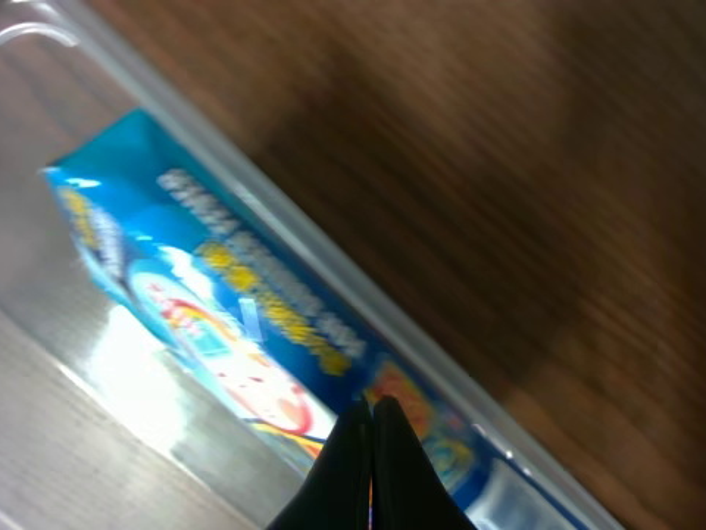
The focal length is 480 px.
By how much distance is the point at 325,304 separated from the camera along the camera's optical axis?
0.379 ft

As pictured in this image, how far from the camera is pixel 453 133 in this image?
0.209 m

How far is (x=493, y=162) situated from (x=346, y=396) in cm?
14.0

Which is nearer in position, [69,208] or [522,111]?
[69,208]

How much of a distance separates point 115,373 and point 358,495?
0.606 feet

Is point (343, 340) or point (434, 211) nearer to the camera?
point (343, 340)

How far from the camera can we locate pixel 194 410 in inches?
8.49

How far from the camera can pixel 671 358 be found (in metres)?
0.224

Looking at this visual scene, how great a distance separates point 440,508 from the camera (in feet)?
0.185

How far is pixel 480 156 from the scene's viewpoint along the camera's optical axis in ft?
0.690

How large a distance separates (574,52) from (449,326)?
0.135 metres

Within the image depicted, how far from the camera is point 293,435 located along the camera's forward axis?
0.143 m

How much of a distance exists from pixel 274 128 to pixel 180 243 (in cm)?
11.1

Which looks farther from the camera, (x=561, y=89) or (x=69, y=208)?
(x=561, y=89)

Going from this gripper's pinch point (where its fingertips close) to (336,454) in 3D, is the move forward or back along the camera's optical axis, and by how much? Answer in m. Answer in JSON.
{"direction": "back", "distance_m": 0.025}

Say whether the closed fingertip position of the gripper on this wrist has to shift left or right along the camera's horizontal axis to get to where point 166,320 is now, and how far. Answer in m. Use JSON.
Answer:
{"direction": "left", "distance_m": 0.060}

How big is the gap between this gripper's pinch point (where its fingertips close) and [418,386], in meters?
0.028

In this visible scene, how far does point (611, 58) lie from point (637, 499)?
212 millimetres

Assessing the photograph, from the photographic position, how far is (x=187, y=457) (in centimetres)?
21.8

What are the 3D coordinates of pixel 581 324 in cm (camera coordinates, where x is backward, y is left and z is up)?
(-22.0, -10.8, -2.8)

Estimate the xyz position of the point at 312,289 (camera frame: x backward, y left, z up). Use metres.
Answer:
(-0.115, 0.010, -0.006)

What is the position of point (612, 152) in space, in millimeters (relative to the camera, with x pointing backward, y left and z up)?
(-213, -119, 51)

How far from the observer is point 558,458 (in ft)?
0.743

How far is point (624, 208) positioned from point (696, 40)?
82 mm

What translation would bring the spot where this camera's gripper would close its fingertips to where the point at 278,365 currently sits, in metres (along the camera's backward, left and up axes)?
(-0.018, 0.021, 0.011)
